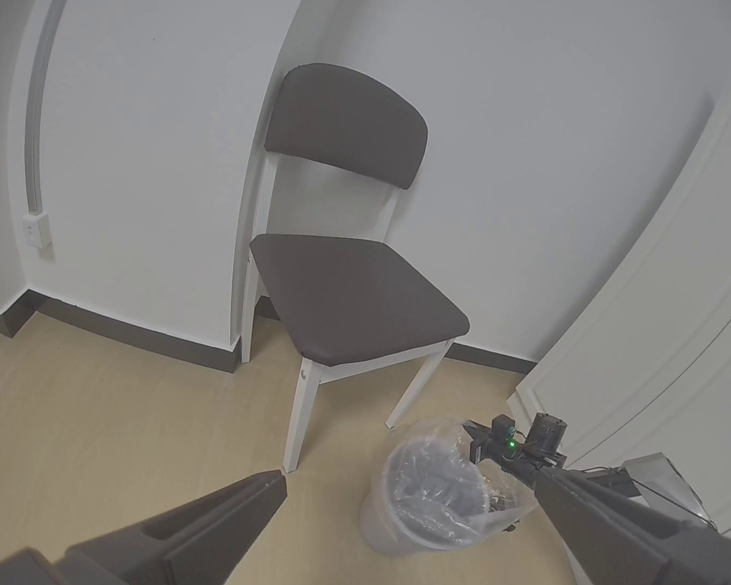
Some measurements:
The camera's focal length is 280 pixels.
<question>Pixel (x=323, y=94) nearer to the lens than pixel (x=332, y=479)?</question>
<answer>Yes</answer>
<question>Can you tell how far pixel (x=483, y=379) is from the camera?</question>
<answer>1121 mm</answer>
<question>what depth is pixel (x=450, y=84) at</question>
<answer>638 mm</answer>
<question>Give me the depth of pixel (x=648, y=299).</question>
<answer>555 mm</answer>
